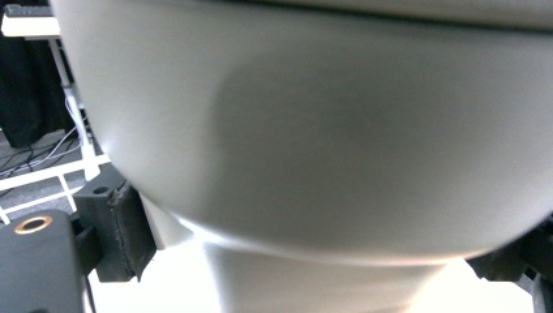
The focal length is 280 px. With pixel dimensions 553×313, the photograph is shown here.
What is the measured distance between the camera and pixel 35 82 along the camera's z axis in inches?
60.79

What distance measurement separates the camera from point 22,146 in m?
1.59

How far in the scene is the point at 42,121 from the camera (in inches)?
64.76

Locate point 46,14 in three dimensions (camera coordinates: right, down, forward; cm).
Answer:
(-96.8, -59.6, 118.1)

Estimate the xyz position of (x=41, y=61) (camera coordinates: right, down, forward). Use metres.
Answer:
(-1.242, -0.500, 1.480)

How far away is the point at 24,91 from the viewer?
1.51m

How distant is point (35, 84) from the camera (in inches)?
60.90

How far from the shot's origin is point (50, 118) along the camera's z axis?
1.67 metres

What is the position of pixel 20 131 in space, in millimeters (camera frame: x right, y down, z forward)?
(-1424, -143, 1559)

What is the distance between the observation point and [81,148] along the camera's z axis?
164.0cm

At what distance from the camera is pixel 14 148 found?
1.57 meters

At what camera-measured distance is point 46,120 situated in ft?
5.44
